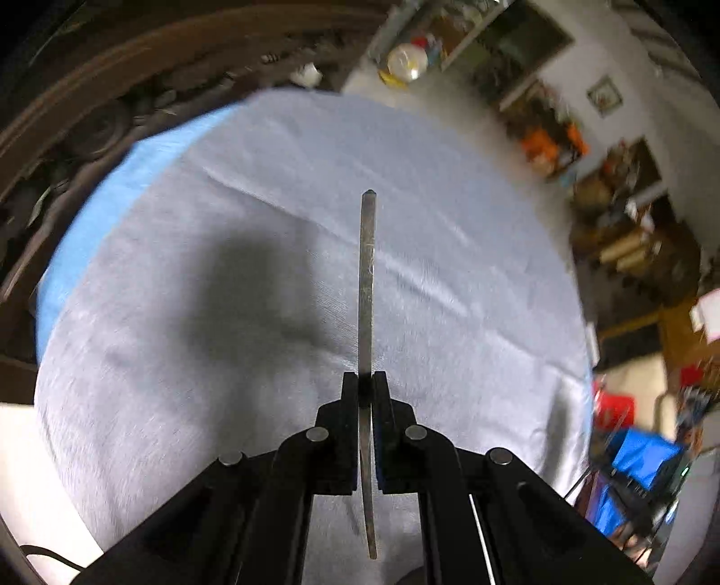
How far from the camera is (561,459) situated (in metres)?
0.321

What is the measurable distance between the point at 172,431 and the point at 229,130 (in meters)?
0.286

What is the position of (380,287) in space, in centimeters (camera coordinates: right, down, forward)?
(1.9, -2.1, 25.0)

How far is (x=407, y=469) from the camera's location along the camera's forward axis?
0.230 feet

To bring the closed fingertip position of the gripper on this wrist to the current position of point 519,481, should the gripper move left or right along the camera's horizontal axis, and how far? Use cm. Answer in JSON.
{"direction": "right", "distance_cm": 4.2}

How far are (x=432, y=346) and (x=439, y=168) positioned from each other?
283 millimetres

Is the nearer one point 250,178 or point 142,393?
point 142,393

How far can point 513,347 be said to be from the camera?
32.0 centimetres

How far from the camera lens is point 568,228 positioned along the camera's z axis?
266.8cm

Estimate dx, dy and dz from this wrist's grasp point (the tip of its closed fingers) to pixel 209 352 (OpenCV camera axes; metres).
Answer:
(-0.103, -0.006, 0.040)

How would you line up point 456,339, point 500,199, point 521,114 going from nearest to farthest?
point 456,339 → point 500,199 → point 521,114

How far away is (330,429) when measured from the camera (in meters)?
0.084

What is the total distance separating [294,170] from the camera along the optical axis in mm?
247

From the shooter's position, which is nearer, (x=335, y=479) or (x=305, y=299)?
(x=335, y=479)

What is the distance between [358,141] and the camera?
308 mm

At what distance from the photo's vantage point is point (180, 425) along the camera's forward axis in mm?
146

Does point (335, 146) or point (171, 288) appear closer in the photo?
point (171, 288)

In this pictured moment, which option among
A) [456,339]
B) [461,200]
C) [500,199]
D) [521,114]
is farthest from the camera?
[521,114]

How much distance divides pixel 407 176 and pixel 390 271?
15.4 centimetres

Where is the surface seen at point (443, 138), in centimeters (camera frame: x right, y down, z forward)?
(15.6, -31.9, 42.4)

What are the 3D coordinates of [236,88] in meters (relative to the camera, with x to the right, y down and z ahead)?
(-0.152, -0.276, 0.235)

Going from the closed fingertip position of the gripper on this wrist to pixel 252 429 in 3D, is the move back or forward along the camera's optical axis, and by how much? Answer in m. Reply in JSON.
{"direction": "forward", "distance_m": 0.038}

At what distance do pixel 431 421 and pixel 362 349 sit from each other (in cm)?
16.9

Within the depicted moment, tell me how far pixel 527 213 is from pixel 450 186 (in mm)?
263

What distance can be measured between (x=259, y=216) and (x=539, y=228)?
0.578m

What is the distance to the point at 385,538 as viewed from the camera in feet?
0.585

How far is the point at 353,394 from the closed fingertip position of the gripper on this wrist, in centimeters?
3.1
